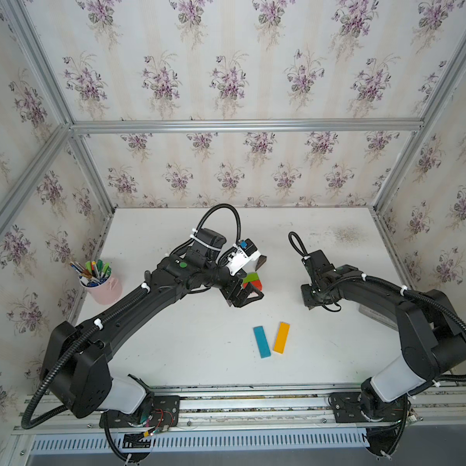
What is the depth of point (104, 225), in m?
1.213
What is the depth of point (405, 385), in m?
0.545
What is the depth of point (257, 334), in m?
0.868
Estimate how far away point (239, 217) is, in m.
0.681
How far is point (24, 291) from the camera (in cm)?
77.9
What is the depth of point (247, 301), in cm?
69.0
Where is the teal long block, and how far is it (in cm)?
(259, 332), 87.2 cm
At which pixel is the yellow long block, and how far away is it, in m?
(282, 331), 0.886 m
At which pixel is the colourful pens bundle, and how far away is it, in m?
(94, 272), 0.901 m
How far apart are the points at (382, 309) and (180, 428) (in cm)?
58.0
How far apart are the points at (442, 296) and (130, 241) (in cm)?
99.1
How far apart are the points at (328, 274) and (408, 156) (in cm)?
67.6
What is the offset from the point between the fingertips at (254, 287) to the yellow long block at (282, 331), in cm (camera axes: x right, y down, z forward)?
9.7, 16.2, 12.4
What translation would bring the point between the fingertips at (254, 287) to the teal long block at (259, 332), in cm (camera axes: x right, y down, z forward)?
2.2, 16.1, 11.0
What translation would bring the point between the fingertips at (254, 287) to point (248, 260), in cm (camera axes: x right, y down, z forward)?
-1.7, -7.8, -7.3
